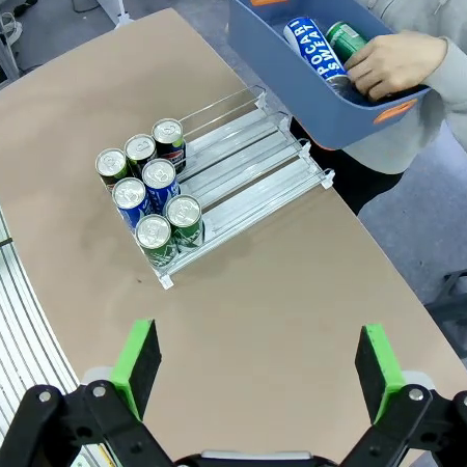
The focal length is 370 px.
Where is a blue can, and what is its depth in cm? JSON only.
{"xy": [159, 175], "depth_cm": 54.8}
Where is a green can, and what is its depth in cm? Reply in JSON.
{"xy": [184, 210], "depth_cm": 53.3}
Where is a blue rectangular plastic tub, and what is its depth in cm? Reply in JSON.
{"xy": [336, 121], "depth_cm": 45.1}
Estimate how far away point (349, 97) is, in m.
0.50
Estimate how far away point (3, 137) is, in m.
0.71
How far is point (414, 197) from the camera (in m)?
1.79
